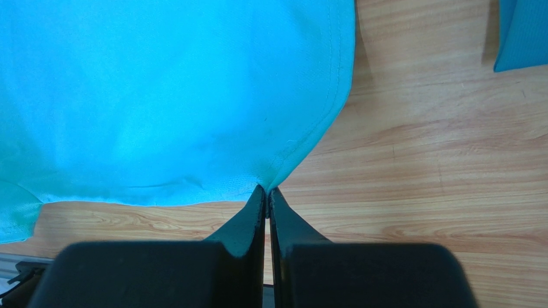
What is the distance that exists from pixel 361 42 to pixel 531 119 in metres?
0.114

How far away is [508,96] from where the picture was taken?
0.172 m

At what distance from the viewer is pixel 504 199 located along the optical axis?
195 mm

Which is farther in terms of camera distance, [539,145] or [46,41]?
[46,41]

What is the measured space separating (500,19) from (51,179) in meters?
0.453

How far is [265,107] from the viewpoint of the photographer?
21.7 centimetres

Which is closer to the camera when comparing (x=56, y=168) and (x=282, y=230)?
(x=282, y=230)

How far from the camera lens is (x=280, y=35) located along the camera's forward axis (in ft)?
0.631

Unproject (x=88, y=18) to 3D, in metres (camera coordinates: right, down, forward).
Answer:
(-0.166, -0.122, 0.245)

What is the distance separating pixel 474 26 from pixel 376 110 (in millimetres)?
73

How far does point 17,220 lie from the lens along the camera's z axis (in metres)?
0.343

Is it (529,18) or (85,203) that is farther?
(85,203)

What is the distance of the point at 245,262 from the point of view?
45mm

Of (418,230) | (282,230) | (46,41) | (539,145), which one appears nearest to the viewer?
(282,230)

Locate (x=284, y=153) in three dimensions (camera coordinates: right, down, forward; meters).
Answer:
(0.008, 0.000, 0.217)

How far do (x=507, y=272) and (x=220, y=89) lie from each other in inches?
10.36

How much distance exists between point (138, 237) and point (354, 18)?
35.2 cm

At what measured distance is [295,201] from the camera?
0.255m

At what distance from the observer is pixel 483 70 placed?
171 mm

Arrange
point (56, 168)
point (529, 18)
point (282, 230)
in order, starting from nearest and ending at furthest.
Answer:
point (282, 230) → point (529, 18) → point (56, 168)

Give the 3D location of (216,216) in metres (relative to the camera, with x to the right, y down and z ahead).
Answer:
(-0.062, 0.066, 0.297)

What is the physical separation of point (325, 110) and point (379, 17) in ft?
0.224

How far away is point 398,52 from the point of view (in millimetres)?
183
